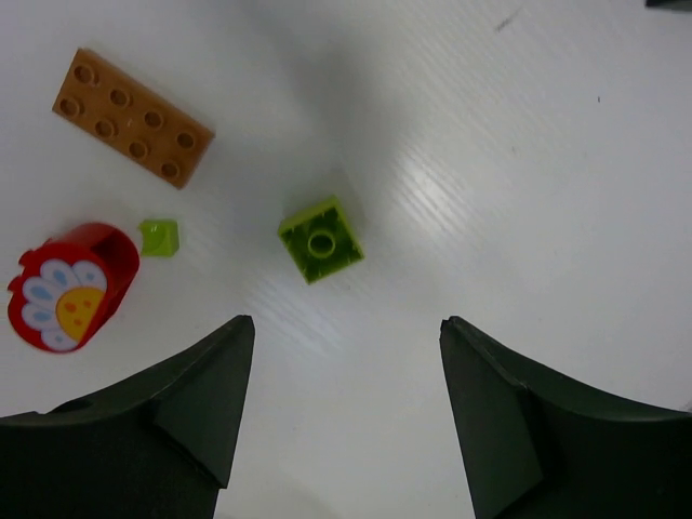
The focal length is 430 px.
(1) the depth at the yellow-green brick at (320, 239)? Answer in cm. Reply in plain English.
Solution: Approximately 21.2 cm.
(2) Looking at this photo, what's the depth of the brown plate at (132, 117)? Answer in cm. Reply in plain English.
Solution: It's 19.0 cm away.
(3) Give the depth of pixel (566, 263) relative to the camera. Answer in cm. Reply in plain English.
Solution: Its depth is about 23.9 cm.
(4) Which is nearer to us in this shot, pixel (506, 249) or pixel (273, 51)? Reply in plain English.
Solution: Pretty sure it's pixel (273, 51).
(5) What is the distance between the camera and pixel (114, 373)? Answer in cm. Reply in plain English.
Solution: Close to 25.2 cm.
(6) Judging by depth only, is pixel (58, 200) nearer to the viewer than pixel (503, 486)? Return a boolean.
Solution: False
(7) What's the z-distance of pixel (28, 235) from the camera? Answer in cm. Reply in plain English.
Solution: 21.7 cm, roughly.
